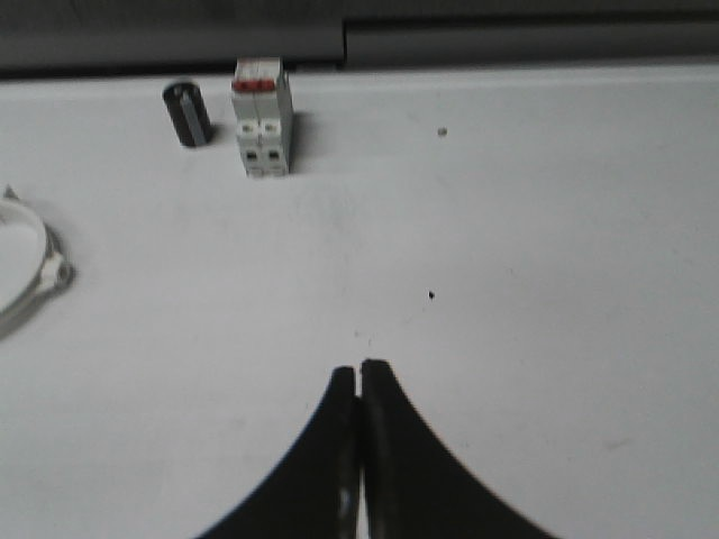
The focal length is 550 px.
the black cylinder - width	2.8 cm
